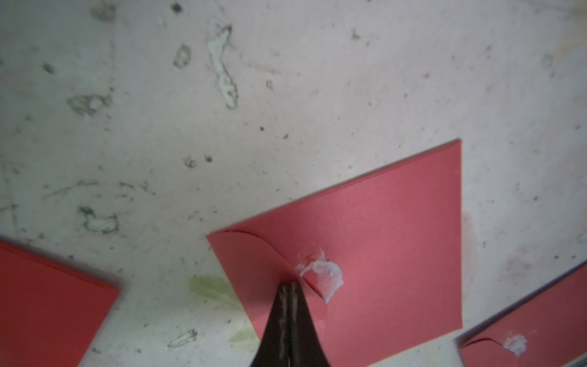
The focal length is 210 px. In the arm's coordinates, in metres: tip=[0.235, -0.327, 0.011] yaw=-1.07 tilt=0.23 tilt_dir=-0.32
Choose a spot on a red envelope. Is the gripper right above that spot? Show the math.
Red envelope: pixel (380, 227)
Going straight down, the gripper lands at: (288, 291)
Gap right in the image ≈ 0.042 m
Gap up in the image ≈ 0.028 m
Image right, in the arm's axes = (cos(yaw), sin(yaw)) = (cos(-1.07), sin(-1.07)) = (0.480, -0.877)
Image up, in the arm's axes = (-sin(yaw), cos(yaw)) = (0.877, 0.480)
Move = gap right × image right + gap up × image up = 0.042 × (0.480, -0.877) + 0.028 × (0.877, 0.480) = (0.045, -0.023) m
Target = tip + move = (0.235, -0.327) + (0.045, -0.023) = (0.280, -0.350) m
Distance to move = √(0.045² + (-0.023)²) = 0.051 m
Lined up (within 0.02 m)? 0.051 ≥ 0.02, so no
